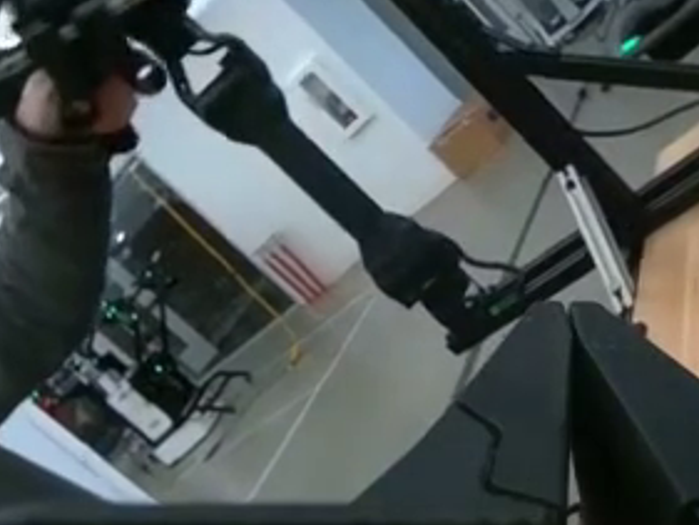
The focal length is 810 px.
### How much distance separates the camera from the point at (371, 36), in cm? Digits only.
457.5

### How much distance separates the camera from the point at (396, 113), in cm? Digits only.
457.7

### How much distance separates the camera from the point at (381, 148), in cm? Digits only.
466.9

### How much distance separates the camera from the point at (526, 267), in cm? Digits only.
89.2

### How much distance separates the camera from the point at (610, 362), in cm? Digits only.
8.2

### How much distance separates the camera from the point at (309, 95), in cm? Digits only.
463.8

